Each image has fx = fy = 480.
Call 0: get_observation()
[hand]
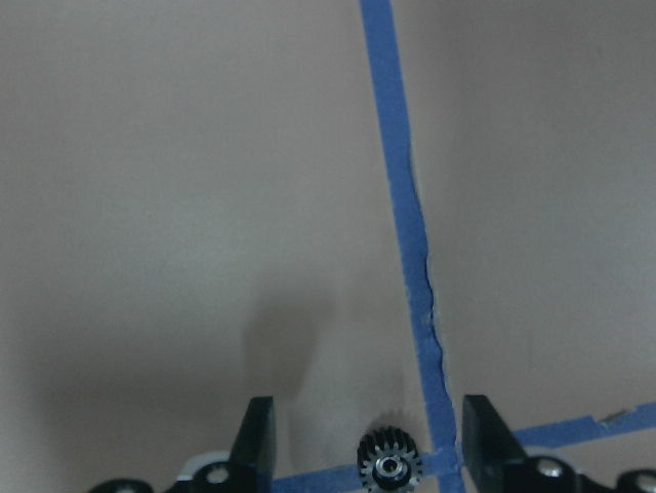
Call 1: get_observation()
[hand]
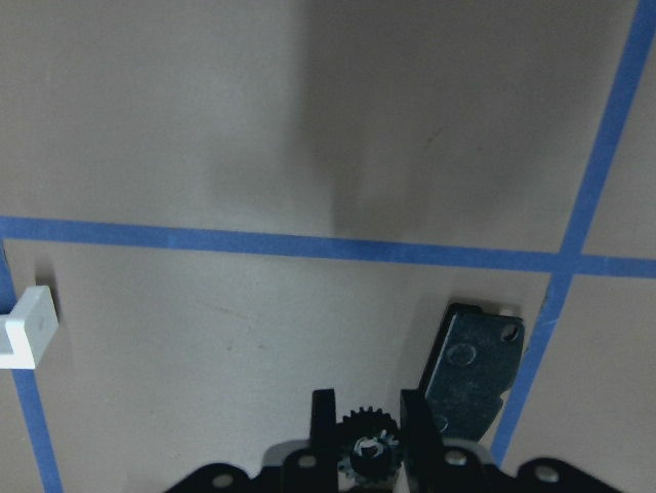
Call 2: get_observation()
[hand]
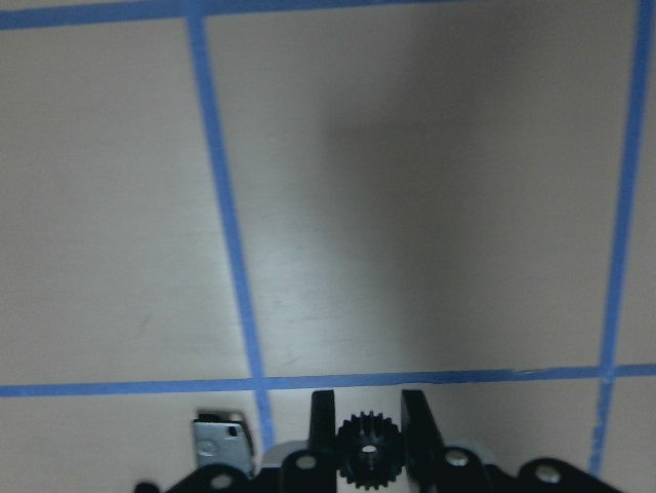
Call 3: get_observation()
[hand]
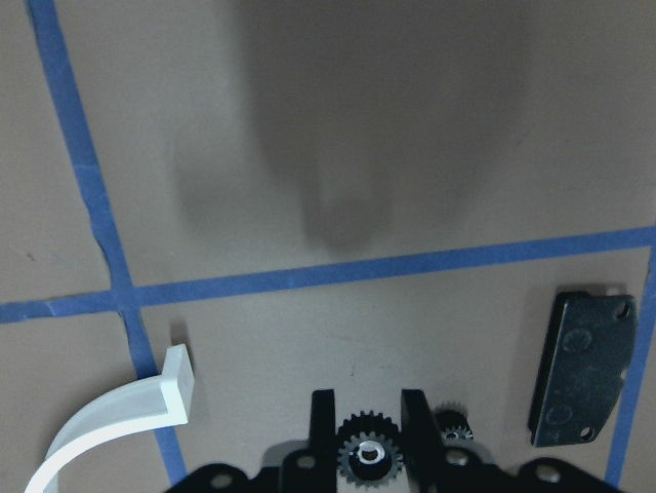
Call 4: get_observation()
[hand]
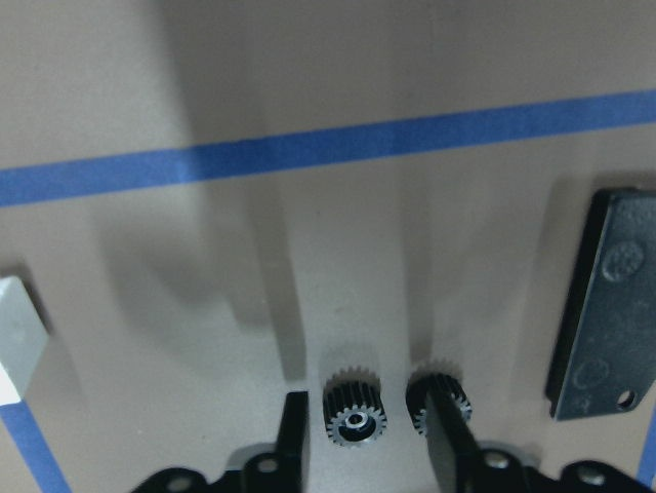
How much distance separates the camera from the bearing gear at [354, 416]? 6.7 in.
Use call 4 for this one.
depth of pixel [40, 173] 4.9 in.
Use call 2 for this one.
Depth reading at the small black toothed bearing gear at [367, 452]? 6.1 in.
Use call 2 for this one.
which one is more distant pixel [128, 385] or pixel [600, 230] Pixel [128, 385].
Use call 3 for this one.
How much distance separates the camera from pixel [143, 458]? 9.6 in.
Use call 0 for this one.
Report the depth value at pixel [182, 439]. 6.6 in.
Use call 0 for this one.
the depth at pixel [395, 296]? 6.5 in.
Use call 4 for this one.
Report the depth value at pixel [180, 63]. 4.7 in.
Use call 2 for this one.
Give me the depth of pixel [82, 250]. 11.9 in.
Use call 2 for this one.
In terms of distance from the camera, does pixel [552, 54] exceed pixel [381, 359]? No.
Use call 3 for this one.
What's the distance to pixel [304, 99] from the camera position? 7.1 in.
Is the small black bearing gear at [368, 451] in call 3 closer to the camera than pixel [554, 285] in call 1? Yes.
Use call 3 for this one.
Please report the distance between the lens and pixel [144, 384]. 8.4 in.
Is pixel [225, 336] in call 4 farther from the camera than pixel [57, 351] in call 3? No.
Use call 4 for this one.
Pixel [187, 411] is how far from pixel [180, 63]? 4.5 in.
